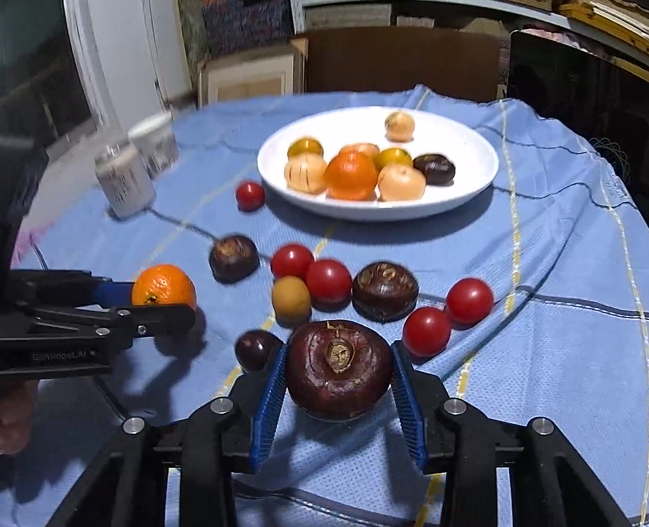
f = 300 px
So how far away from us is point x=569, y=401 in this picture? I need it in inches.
Looking through the camera, point x=569, y=401 is about 4.9 inches away.
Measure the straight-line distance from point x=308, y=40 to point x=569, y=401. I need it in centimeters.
Measured point to point, point x=308, y=40 and point x=569, y=401 are 147.2 centimeters apart.
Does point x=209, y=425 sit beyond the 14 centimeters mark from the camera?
no
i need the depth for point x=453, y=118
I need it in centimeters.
The estimated depth of point x=453, y=118 from the camera is 42.8 centimeters.
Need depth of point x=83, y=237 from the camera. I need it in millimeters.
Relative to the camera, point x=83, y=237 sits at a depth of 325 millimeters.
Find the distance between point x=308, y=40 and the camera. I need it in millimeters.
The distance from the camera to point x=308, y=40 is 1093 millimeters.
